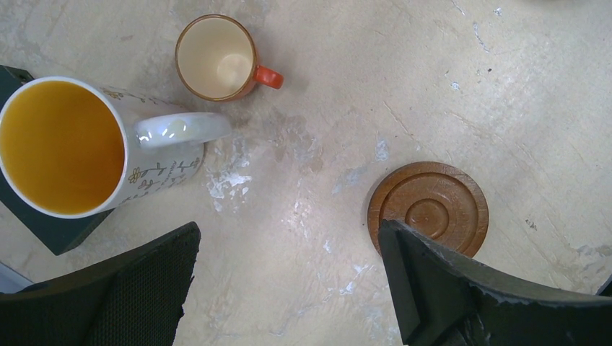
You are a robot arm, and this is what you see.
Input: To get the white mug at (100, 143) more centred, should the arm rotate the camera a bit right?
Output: no
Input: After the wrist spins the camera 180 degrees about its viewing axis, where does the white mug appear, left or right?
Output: right
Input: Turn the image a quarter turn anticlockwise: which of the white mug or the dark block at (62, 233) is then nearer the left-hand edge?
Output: the white mug
